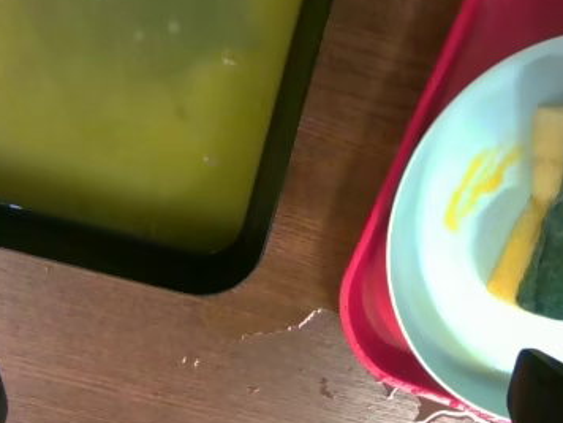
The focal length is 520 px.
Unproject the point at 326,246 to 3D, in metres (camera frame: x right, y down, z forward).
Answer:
(0.022, 0.017, 0.252)

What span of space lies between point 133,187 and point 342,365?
0.14 meters

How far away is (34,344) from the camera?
0.815 feet

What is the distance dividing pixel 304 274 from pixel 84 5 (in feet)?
0.52

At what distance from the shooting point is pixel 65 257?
0.673 ft

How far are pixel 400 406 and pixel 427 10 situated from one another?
0.648 ft

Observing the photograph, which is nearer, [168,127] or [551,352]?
[168,127]

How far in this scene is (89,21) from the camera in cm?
21.8

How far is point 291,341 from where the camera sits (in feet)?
0.85

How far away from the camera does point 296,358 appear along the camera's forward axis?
26.3 cm

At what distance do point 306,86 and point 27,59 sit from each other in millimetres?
123

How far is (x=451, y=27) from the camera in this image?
0.778 ft

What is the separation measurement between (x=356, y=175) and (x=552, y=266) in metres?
0.09

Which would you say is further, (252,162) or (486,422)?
(486,422)

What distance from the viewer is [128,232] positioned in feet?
0.78

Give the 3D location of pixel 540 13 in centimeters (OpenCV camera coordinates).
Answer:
(11.9, -9.1, 23.7)

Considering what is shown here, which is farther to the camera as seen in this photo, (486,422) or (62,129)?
(486,422)

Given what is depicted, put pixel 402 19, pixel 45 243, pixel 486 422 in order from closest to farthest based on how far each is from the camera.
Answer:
pixel 45 243, pixel 402 19, pixel 486 422

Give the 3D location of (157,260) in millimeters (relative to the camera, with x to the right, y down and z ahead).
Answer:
(-56, 22, 228)

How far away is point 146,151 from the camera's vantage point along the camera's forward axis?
231 mm

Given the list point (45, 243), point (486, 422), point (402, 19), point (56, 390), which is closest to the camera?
point (45, 243)

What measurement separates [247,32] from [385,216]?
103 millimetres

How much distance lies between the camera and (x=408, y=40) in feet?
0.77
